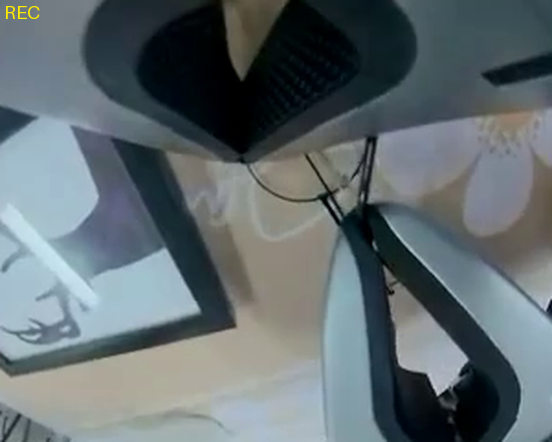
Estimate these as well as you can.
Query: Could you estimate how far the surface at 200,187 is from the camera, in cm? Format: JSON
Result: {"result_cm": 12.8}
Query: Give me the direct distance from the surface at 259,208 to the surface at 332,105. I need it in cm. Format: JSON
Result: {"result_cm": 7.2}
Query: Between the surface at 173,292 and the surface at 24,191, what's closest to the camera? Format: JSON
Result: {"result": "surface at 24,191"}
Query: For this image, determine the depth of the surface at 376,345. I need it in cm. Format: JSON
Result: {"result_cm": 8.3}
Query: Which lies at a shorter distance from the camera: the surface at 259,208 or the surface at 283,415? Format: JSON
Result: {"result": "surface at 259,208"}
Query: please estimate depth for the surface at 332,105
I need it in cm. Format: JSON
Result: {"result_cm": 7.5}
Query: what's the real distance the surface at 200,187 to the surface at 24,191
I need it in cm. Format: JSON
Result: {"result_cm": 8.4}
